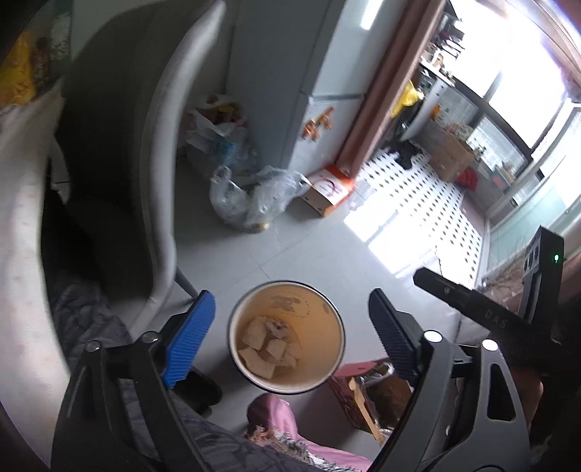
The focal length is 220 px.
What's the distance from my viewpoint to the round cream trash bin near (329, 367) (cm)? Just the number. 41.6
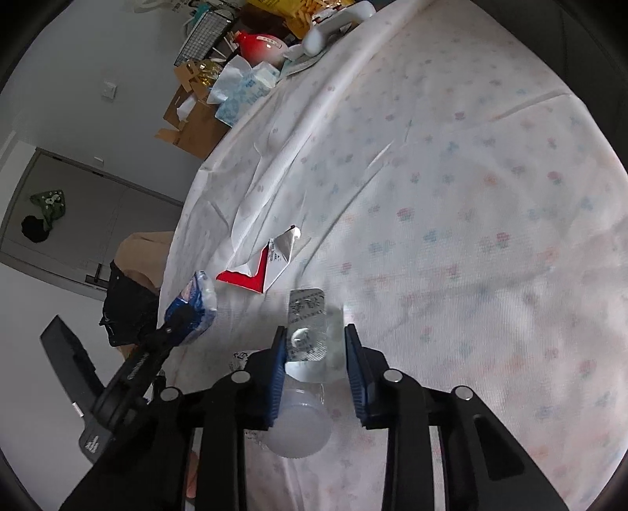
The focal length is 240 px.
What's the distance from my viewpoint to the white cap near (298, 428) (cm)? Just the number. 8.5
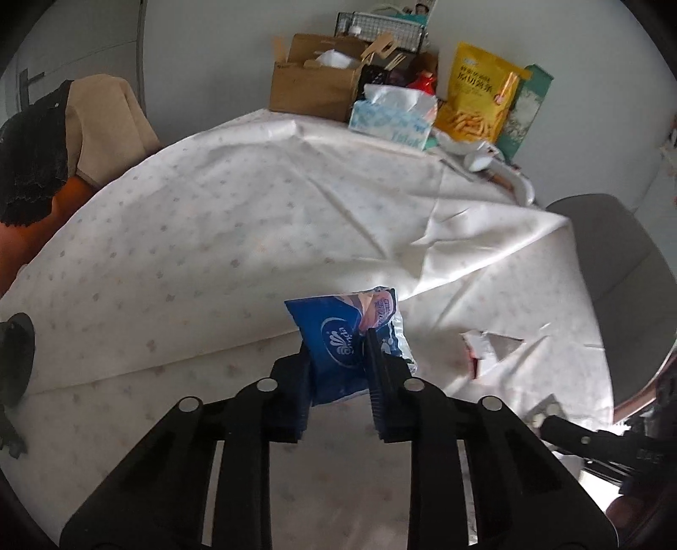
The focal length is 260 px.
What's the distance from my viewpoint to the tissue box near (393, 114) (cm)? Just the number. 38.5
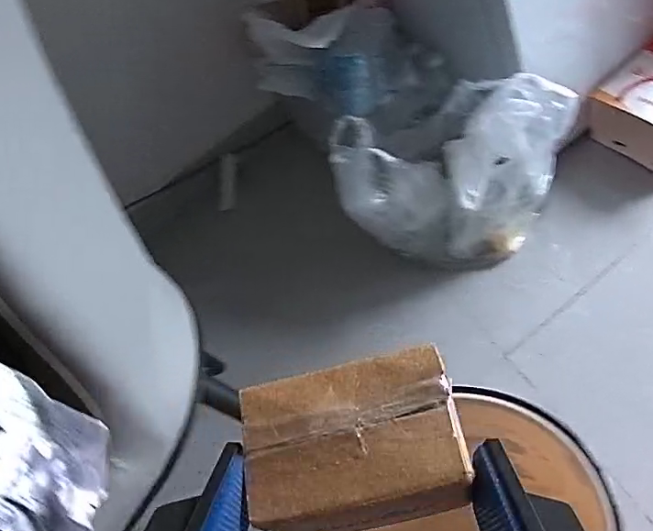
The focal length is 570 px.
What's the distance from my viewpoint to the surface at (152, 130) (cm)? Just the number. 119.1
